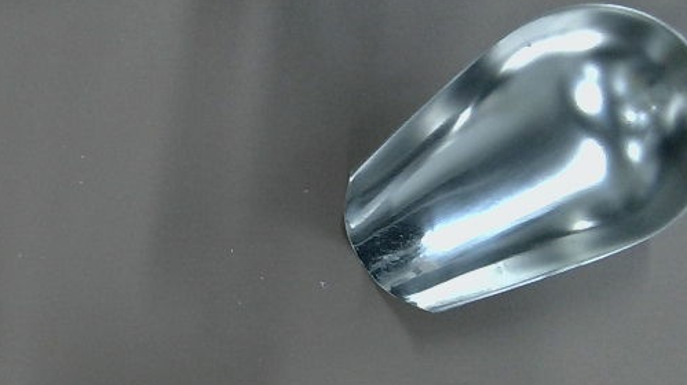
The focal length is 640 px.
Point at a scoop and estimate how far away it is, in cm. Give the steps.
Pixel: (552, 157)
Edges: (487, 52), (568, 268)
Apparent span = √((568 − 487)² + (268 − 52)²) = 231 px
Physical span ≈ 9.9 cm
Depth = focal length × physical span / apparent span = 640 × 9.9 / 231 = 27.4 cm
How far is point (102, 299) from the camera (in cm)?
29.3
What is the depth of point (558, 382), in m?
0.28
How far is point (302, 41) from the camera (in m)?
0.30
